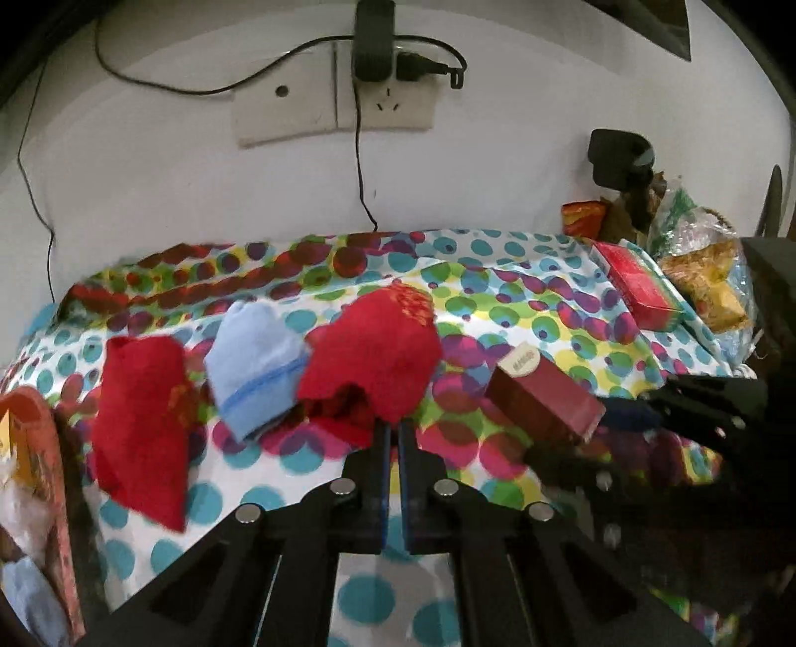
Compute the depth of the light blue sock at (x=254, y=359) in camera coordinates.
The light blue sock at (x=254, y=359) appears at a camera distance of 13.8 cm.
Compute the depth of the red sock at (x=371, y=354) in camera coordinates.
The red sock at (x=371, y=354) appears at a camera distance of 13.4 cm.
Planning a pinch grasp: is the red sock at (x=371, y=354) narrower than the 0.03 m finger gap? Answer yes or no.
No
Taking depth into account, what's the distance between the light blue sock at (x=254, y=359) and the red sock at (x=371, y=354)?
Measured in 3D, the distance from the light blue sock at (x=254, y=359) to the red sock at (x=371, y=354) is 5.8 cm.
